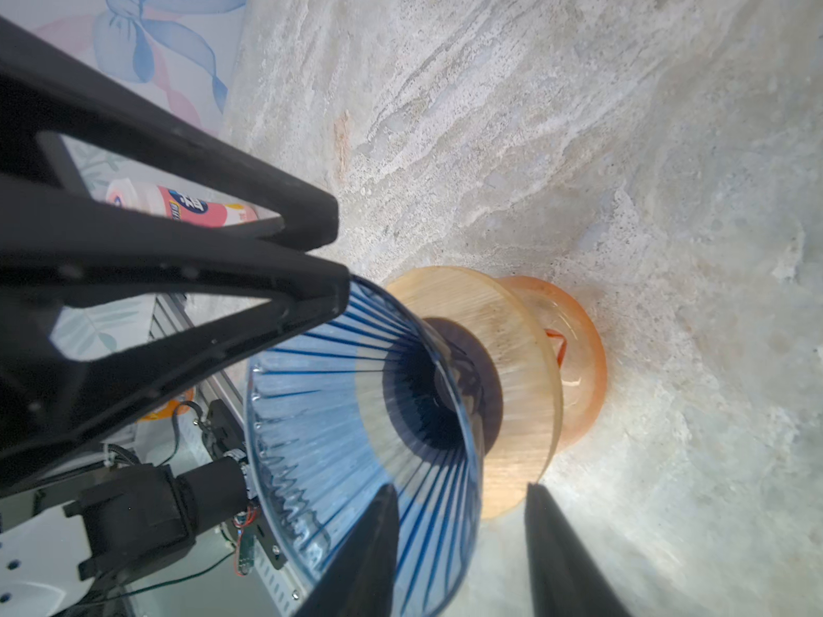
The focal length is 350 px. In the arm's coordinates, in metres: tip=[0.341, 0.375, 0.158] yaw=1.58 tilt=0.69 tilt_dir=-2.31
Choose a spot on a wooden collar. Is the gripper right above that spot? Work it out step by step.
Wooden collar: pixel (521, 391)
Spot straight below the gripper: (516, 445)
Gap right in the image ≈ 0.002 m
Gap up in the image ≈ 0.020 m
Image right, in the arm's axes = (cos(yaw), sin(yaw)) = (cos(1.58), sin(1.58)) = (-0.009, 1.000)
Image up, in the arm's axes = (-sin(yaw), cos(yaw)) = (-1.000, -0.009)
Move = gap right × image right + gap up × image up = 0.002 × (-0.009, 1.000) + 0.020 × (-1.000, -0.009) = (-0.020, 0.002) m
Goal = tip + move = (0.341, 0.375) + (-0.020, 0.002) = (0.321, 0.377) m
Distance to move = √((-0.020)² + 0.002²) = 0.02010 m
Lined up (within 0.02 m)? 0.02010 ≥ 0.02, so no
